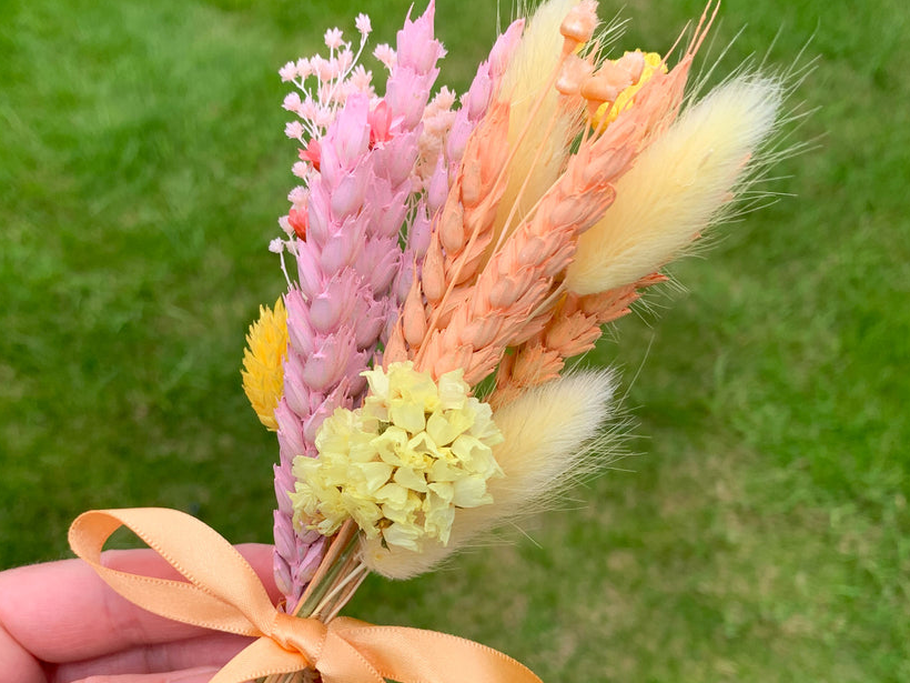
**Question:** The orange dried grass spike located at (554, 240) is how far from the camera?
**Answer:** About 16 centimetres.

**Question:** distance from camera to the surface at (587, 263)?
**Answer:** Roughly 17 centimetres.

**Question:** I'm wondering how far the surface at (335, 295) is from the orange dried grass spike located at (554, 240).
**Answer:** They're about 4 centimetres apart.

